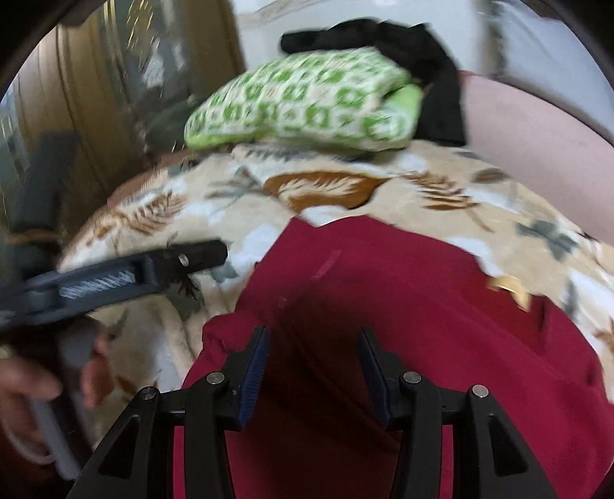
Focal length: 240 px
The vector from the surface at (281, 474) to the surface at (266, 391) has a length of 52 millimeters.
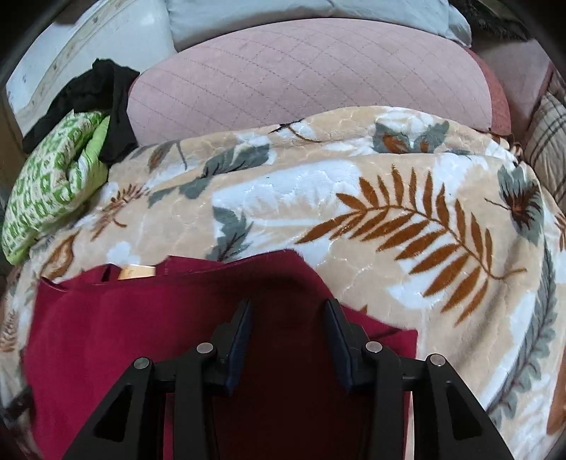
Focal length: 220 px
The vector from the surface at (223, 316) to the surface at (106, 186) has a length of 386 millimeters.
